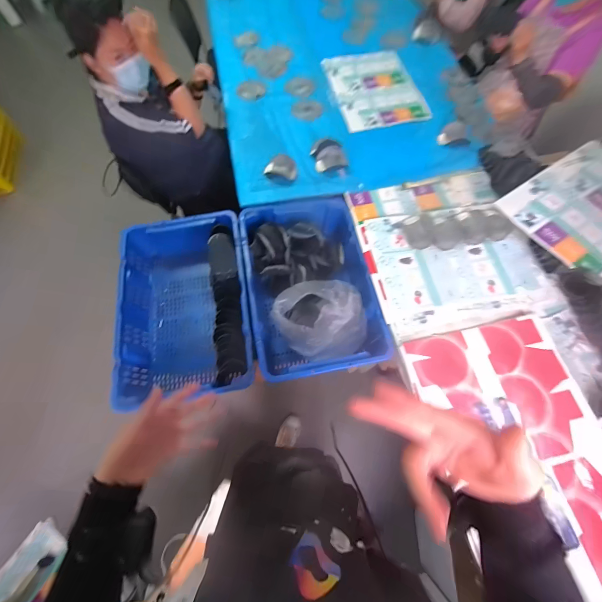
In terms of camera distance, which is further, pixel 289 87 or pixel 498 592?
pixel 289 87

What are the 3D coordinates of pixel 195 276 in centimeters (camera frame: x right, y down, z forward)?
(-43.5, -10.2, 116.6)

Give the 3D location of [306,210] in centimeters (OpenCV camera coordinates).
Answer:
(2.2, -37.5, 117.4)

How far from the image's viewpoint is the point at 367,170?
1.24 meters

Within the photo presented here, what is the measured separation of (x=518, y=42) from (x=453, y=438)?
2.09m

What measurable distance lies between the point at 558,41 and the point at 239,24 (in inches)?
66.56

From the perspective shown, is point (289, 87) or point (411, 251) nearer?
point (411, 251)

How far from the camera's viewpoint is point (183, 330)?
111.4 centimetres

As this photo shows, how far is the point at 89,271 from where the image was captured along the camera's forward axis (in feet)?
4.16

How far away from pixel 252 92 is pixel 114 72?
0.62 meters

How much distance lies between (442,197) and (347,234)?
417mm

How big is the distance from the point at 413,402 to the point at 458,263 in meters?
0.93

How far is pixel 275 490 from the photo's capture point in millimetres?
576

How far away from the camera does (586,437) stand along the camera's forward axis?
0.82 meters

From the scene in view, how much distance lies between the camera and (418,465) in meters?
0.27

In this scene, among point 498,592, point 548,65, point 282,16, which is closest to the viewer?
point 498,592

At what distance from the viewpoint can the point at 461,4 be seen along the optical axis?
1.70 meters

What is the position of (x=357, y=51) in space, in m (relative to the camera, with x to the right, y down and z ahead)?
(0.324, -1.430, 1.621)

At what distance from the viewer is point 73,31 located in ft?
3.00

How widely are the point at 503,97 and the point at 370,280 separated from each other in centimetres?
151.3

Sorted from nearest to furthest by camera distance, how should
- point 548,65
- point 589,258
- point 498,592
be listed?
point 498,592
point 589,258
point 548,65

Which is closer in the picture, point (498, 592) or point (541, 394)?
point (498, 592)

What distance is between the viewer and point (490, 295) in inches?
38.41
